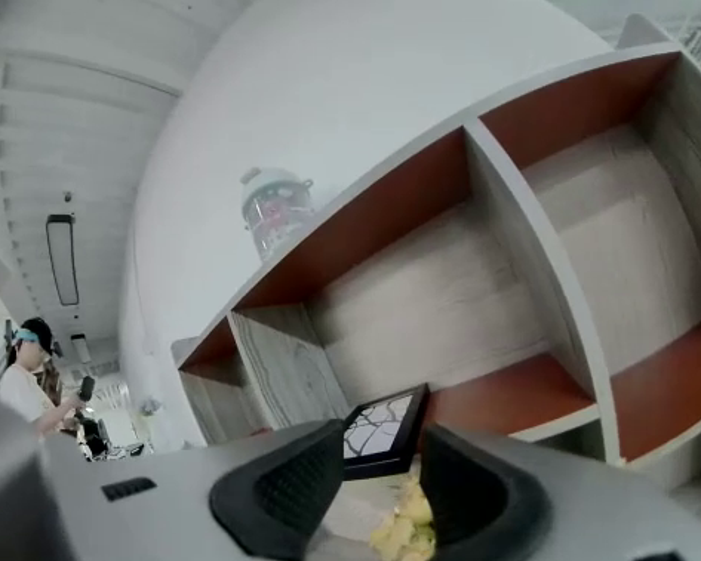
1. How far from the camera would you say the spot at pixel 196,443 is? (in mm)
Somewhere near 782 mm.
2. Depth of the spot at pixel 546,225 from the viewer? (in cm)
About 10.3 cm.
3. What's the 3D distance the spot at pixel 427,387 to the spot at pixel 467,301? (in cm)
Just about 12.3 cm.
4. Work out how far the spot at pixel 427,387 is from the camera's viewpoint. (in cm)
25.7 cm.
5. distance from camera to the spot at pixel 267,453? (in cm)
Roughly 6.0 cm.
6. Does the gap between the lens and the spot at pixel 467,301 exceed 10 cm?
yes
